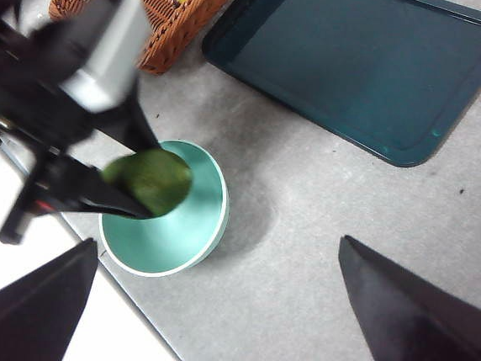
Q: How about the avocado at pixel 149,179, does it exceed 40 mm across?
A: Yes
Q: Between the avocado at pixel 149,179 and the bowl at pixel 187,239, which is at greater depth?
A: The bowl is the farther one.
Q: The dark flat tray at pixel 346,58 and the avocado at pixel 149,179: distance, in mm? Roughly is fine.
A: Roughly 234 mm in a straight line.
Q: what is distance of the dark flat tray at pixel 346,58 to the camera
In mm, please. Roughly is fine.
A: That's 375 mm.
